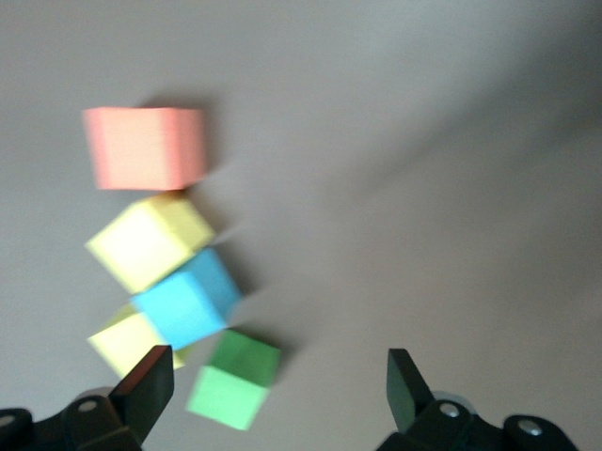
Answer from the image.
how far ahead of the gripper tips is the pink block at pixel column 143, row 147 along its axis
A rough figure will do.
124 millimeters
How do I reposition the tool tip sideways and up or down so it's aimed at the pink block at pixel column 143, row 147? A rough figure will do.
Left 113 millimeters; up 114 millimeters
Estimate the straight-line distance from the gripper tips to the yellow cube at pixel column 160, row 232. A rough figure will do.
181 millimeters
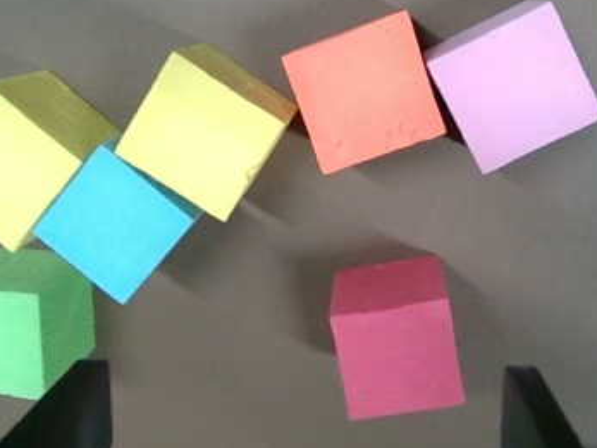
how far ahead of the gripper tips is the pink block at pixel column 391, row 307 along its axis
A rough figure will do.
167 millimeters
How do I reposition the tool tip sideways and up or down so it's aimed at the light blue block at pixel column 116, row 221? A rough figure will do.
Left 106 millimeters; up 11 millimeters
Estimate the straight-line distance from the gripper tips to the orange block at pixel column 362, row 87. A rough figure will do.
172 millimeters
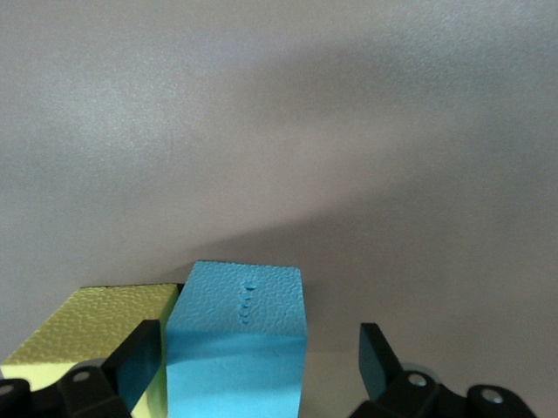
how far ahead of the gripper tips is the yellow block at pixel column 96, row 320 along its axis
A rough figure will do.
7 millimeters
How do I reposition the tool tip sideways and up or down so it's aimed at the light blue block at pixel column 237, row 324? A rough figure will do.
Left 8 millimeters; up 17 millimeters
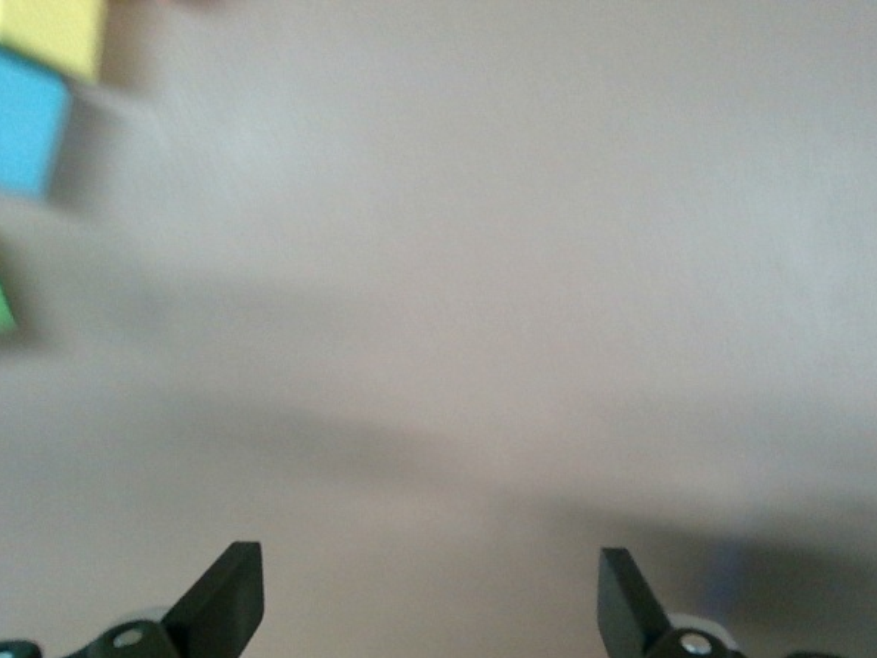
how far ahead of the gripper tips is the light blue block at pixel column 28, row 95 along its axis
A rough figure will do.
130 millimeters
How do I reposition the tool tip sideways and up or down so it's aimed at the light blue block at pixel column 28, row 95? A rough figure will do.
Left 205 millimeters; up 181 millimeters
